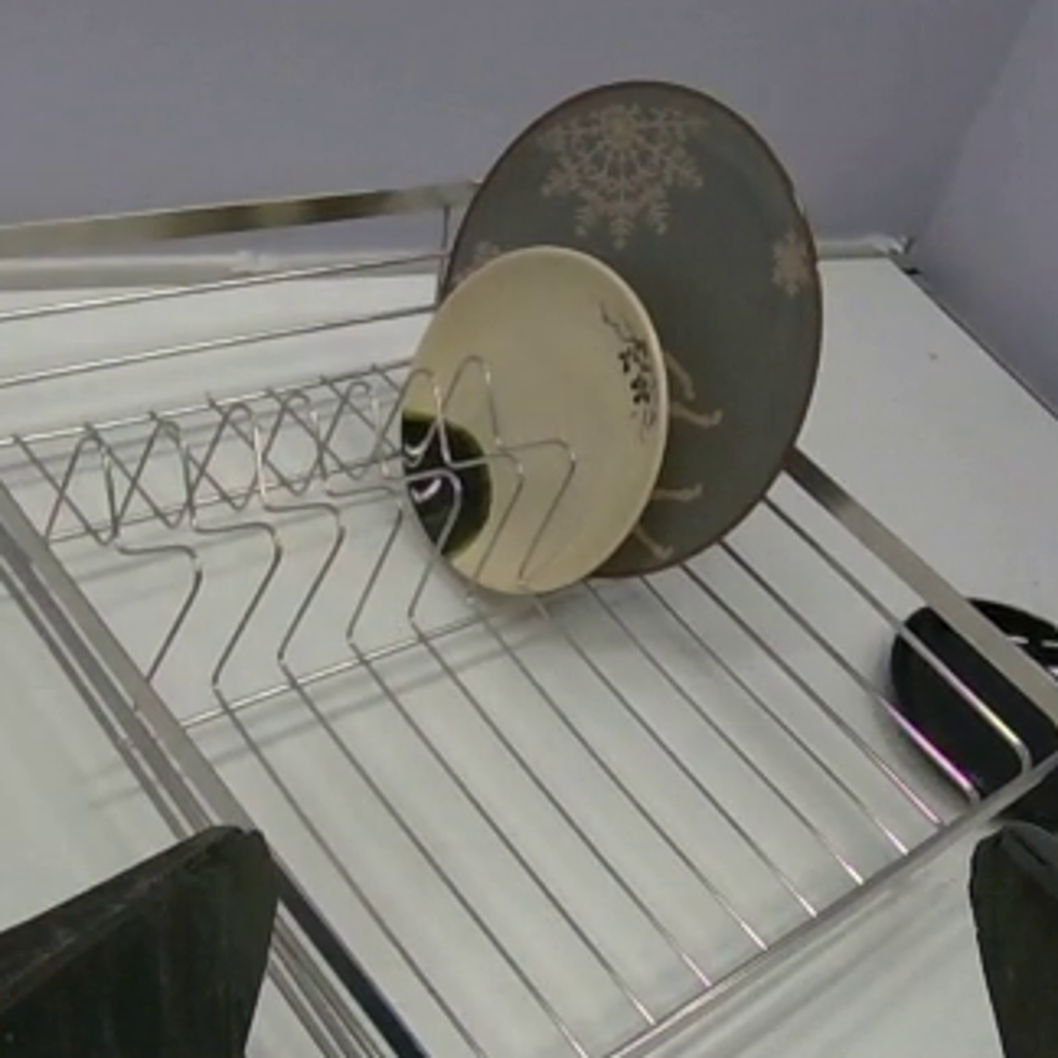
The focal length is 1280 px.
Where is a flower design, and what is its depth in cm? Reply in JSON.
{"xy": [622, 155], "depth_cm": 55.4}
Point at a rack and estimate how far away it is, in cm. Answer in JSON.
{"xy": [556, 817], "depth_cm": 52.8}
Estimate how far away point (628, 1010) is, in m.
0.48
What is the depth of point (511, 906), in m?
0.49
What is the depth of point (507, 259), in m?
0.56
